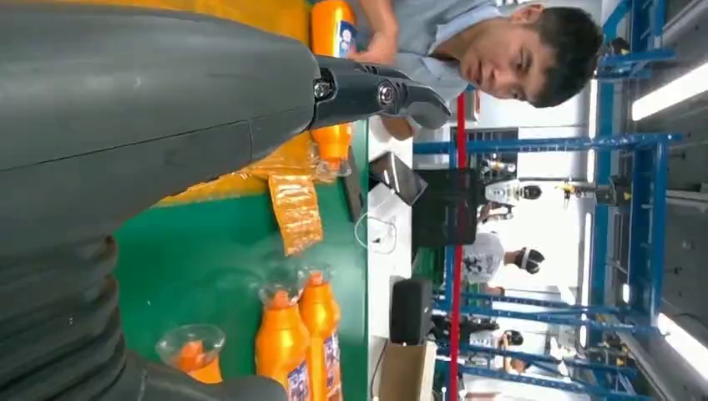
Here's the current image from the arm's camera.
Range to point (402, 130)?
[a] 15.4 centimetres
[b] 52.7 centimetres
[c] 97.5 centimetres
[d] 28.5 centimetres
c
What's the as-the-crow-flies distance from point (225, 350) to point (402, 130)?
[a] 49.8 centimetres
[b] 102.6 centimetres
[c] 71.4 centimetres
c
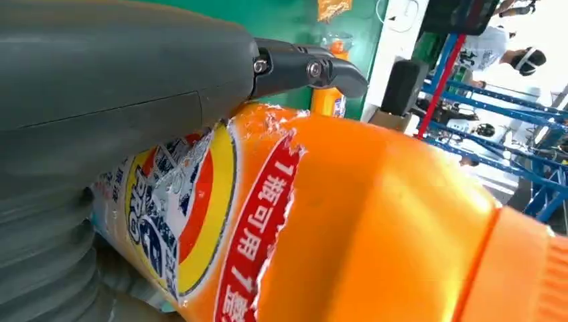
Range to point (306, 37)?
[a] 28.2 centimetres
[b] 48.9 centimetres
b
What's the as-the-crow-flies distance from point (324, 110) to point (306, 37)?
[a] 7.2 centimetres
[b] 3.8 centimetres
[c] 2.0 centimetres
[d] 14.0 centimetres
d
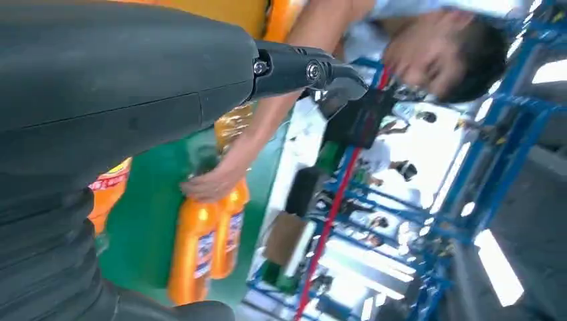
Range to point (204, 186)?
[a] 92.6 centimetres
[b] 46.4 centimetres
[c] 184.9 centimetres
b
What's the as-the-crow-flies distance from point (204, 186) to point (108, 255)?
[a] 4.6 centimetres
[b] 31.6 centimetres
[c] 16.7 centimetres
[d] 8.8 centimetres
c
